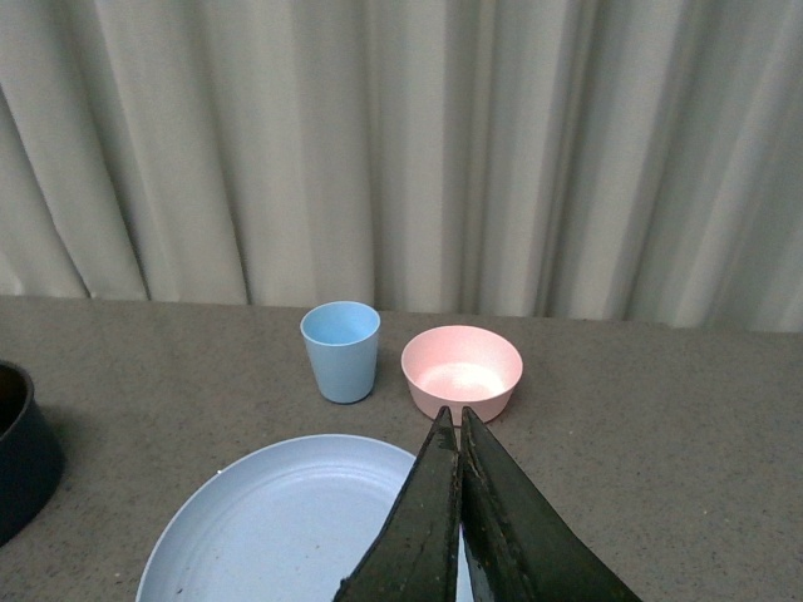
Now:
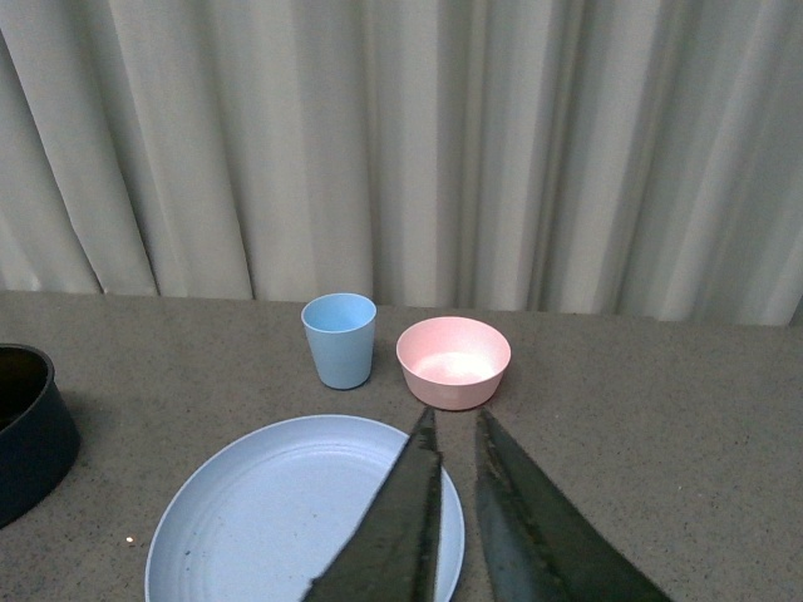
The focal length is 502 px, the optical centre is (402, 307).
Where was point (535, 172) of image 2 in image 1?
[545, 172]
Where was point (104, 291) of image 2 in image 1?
[91, 296]
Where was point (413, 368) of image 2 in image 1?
[418, 380]
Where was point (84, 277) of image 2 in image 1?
[70, 281]
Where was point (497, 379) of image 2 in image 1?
[508, 393]
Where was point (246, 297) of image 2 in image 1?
[241, 302]
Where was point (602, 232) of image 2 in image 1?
[615, 235]
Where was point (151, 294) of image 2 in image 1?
[140, 298]
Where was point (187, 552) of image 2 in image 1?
[179, 590]
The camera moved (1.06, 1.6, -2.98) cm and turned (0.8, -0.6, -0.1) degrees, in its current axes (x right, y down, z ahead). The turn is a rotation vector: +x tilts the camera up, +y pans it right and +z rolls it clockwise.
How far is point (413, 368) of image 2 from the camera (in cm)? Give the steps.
Match in image 1: (418, 380)
Lens distortion: small
Without the rotation = (418, 380) rotated by (-0.8, 0.6, 0.1) degrees = (423, 387)
Disparity in y = 387 - 368 = 19 px
Pixels from centre = 387 - 307 = 80 px
Depth = (focal length * move down - pixels from centre * move ahead) / disparity = (502 * 1.6 - 80 * (-2.98)) / 19 = (803.2 - (-238.4)) / 19 = 1041.6 / 19 = 54.8 cm
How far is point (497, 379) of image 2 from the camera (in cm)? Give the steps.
Match in image 1: (508, 393)
Lens distortion: small
Without the rotation = (508, 393) rotated by (-0.8, 0.6, 0.1) degrees = (514, 401)
Disparity in y = 401 - 379 = 22 px
Pixels from centre = 401 - 307 = 94 px
Depth = (focal length * move down - pixels from centre * move ahead) / disparity = (502 * 1.6 - 94 * (-2.98)) / 22 = (803.2 - (-280.12)) / 22 = 1083.32 / 22 = 49.2 cm
